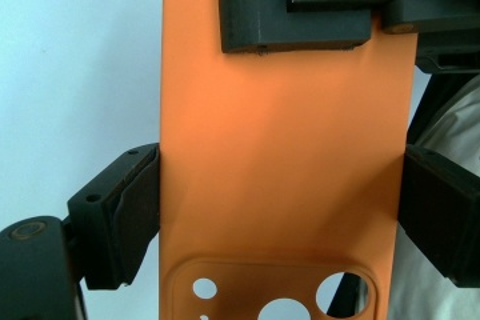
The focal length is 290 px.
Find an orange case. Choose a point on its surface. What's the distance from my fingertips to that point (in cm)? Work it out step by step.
Where the fingertips would meet: pixel (284, 165), depth ≈ 11.2 cm
Orange case: pixel (283, 123), depth ≈ 8.1 cm
Forward = object depth − fingertip depth = 8.1 − 11.2 = -3.1 cm
Right of the fingertips ≈ -0.3 cm
Down from the fingertips ≈ -1.2 cm
Distance = √(forward² + right² + down²) = √((-3.1)² + (-0.3)² + (-1.2)²) = 3.3 cm
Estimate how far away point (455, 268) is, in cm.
6.5
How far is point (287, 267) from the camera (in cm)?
9.2
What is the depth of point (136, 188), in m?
0.072
